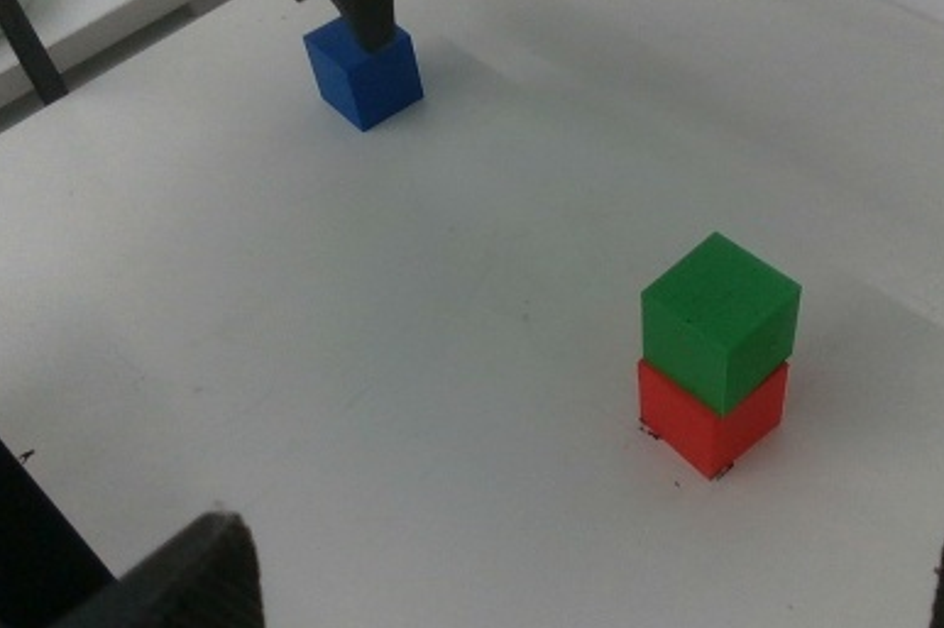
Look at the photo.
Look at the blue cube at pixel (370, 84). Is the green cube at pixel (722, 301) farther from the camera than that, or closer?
Closer
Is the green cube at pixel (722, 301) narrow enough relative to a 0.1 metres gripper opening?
Yes
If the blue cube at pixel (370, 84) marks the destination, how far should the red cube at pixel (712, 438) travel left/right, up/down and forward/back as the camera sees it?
Left by 0.184 metres, up by 0.198 metres, forward by 0.184 metres
